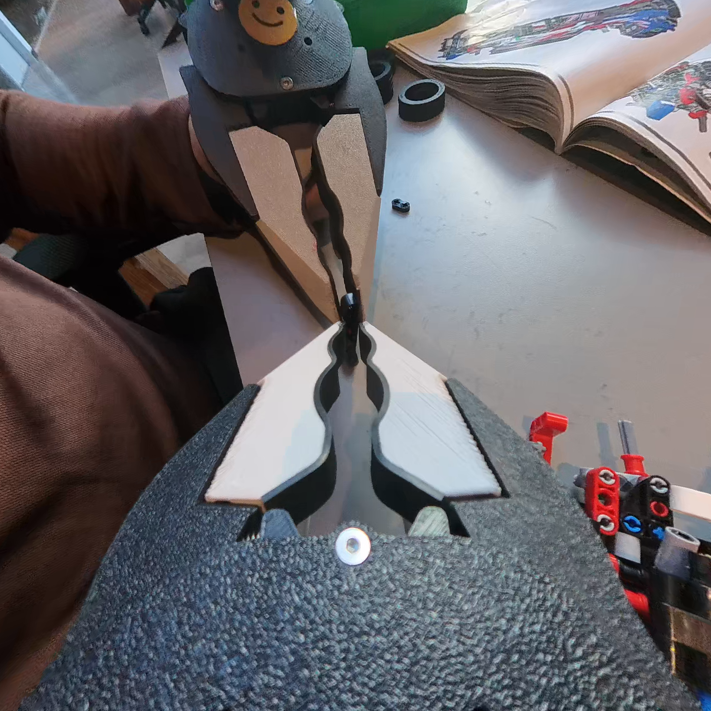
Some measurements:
* **distance from camera to the point at [416, 53] (inches):** 12
* **distance from camera to the point at [271, 260] (inches):** 9
* **distance from camera to the point at [396, 241] (inches):** 9
* **distance from camera to the point at [314, 428] (inches):** 3
* **distance from camera to the point at [571, 466] (inches):** 6
* **distance from camera to the point at [159, 282] (inches):** 36
